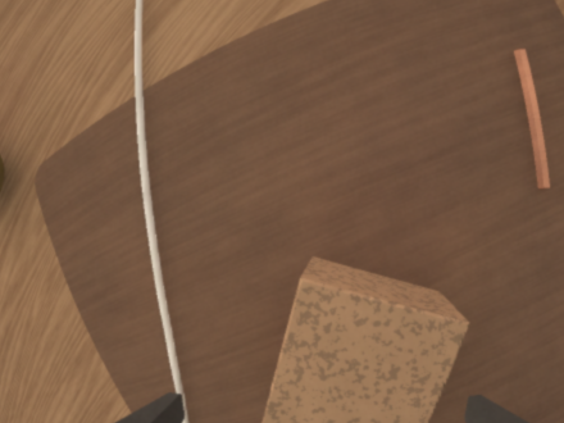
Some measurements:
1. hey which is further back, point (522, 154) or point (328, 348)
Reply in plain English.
As for point (522, 154) and point (328, 348), the farther away is point (522, 154).
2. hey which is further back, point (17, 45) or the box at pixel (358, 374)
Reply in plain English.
As for point (17, 45) and the box at pixel (358, 374), the farther away is point (17, 45).
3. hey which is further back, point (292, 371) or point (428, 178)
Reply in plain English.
As for point (292, 371) and point (428, 178), the farther away is point (428, 178).
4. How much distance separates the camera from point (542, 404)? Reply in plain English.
The camera's distance to point (542, 404) comes out to 13.8 centimetres.
